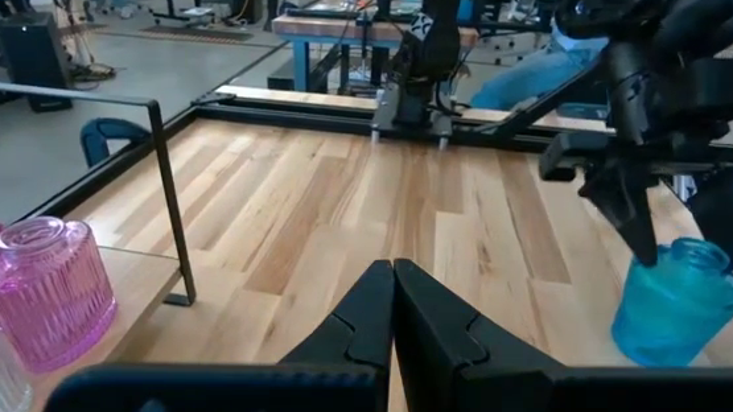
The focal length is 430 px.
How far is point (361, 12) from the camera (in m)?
1.677
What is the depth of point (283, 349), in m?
0.335
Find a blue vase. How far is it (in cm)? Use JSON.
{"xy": [684, 299], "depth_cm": 29.8}
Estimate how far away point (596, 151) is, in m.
0.319
